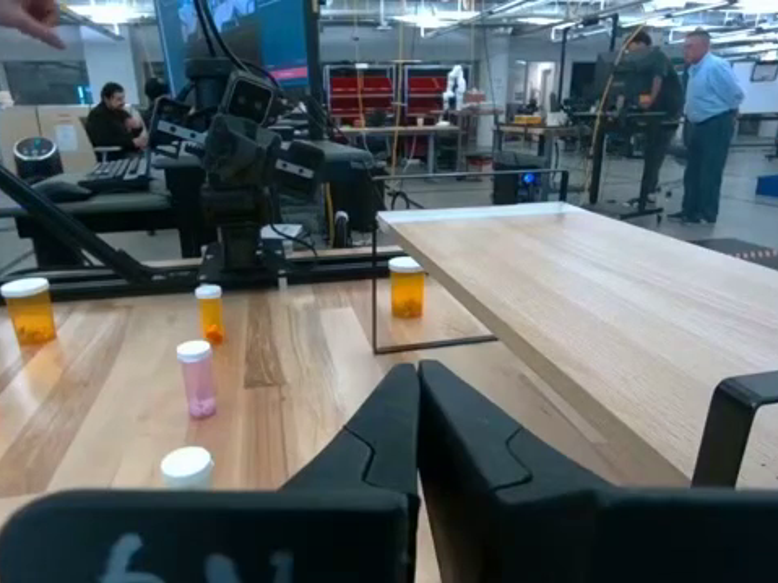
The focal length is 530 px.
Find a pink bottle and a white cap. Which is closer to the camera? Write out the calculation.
Pink bottle: pixel (194, 351), depth ≈ 42.1 cm
White cap: pixel (187, 465), depth ≈ 28.4 cm
Depths: 28.4 < 42.1
Answer: white cap
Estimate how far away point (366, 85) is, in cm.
369.0
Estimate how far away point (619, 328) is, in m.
0.231
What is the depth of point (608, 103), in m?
3.878
